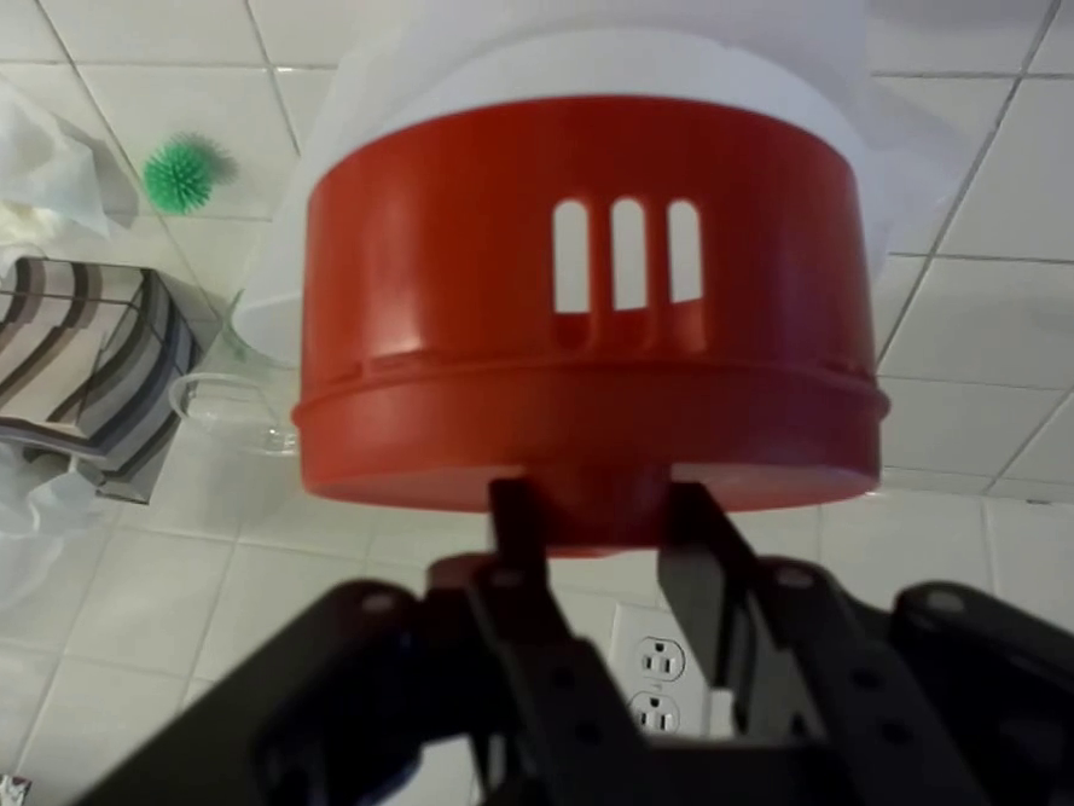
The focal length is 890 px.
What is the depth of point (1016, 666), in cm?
10.7
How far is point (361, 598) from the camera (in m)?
0.118
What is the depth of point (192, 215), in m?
0.559
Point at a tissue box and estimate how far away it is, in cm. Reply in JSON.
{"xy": [77, 352], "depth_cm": 58.3}
